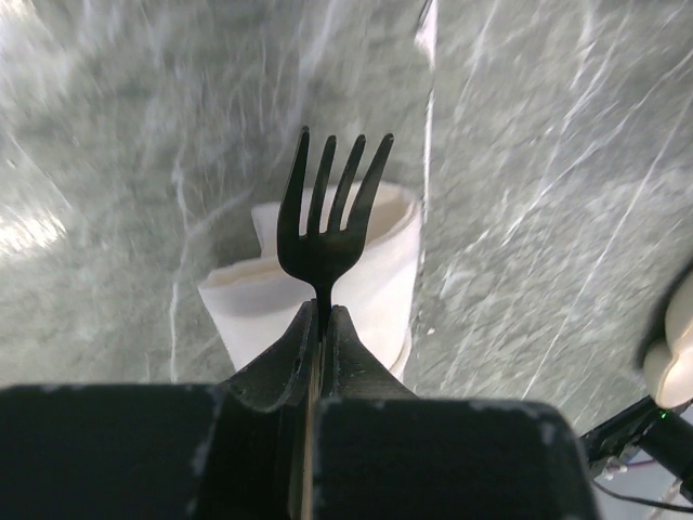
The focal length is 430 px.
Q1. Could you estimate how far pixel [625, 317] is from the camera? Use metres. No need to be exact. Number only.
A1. 0.38

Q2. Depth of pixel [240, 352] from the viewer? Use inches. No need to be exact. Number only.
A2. 7

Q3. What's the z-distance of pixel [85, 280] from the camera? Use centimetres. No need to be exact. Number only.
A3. 15

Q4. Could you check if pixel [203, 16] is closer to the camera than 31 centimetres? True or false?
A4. true

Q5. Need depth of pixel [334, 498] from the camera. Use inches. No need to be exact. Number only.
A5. 1

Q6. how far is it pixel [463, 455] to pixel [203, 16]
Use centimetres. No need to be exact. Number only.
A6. 15

